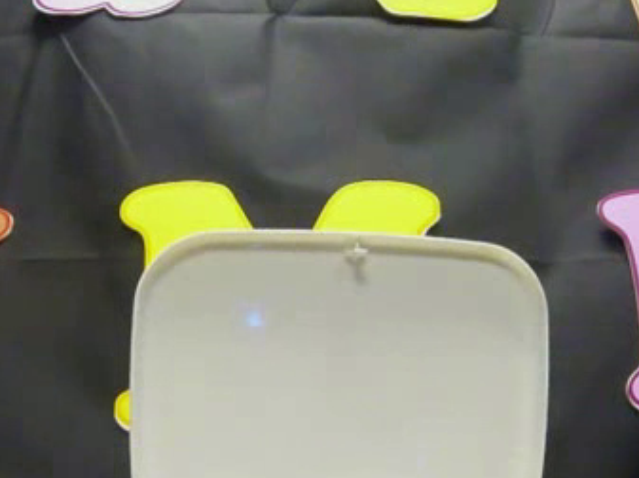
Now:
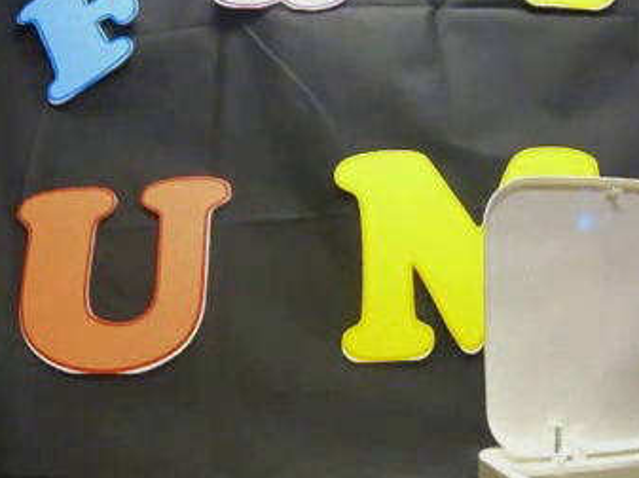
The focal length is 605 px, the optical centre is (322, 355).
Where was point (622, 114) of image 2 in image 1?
[481, 144]
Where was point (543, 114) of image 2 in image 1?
[382, 142]
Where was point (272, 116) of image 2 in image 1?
[69, 138]
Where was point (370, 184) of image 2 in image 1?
[158, 222]
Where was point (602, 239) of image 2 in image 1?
[331, 316]
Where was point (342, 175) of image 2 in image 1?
[129, 209]
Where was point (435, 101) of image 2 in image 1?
[252, 124]
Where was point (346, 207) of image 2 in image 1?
[130, 248]
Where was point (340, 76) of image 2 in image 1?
[149, 93]
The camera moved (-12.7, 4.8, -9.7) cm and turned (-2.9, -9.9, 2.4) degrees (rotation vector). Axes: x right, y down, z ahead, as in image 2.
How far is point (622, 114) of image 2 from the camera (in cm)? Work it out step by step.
Match in image 1: (481, 144)
Lens distortion: too large to triangulate
Depth by eye: about 68.3 cm
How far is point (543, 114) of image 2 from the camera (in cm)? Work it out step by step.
Match in image 1: (382, 142)
Lens distortion: too large to triangulate
Depth by eye: about 69.6 cm
